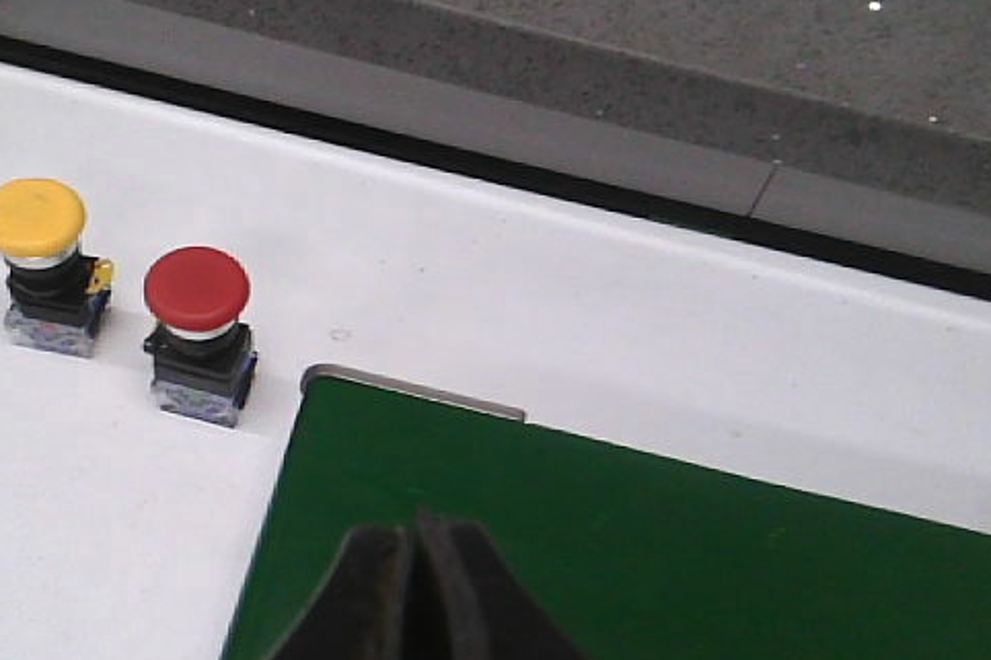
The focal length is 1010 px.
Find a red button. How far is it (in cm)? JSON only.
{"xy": [194, 290], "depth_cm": 36.6}
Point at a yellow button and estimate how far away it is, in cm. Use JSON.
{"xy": [33, 218], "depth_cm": 37.7}
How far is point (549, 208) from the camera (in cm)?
51.2
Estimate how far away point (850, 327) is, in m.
0.489
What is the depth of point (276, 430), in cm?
42.2
